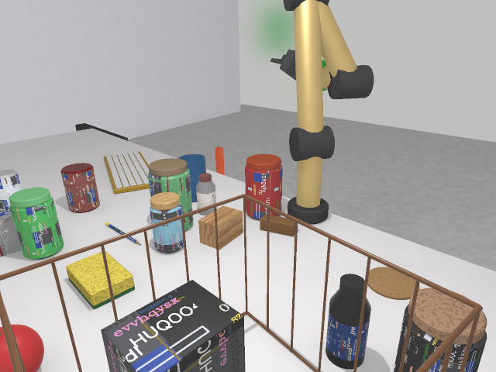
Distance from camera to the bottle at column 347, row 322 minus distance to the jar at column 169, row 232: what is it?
Roughly -262 millimeters.
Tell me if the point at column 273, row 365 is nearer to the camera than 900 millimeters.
yep
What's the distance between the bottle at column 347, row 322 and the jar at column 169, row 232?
386 millimeters or so.
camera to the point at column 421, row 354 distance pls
That's 385 millimeters.
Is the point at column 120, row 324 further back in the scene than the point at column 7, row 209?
nope
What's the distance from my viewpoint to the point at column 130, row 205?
Estimated at 939 millimeters.
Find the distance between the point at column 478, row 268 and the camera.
It's roughly 661 millimeters from the lens.
